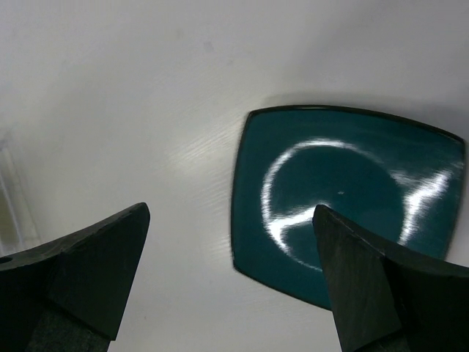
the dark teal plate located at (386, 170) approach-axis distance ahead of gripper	6.7cm
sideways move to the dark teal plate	Right by 12.0cm
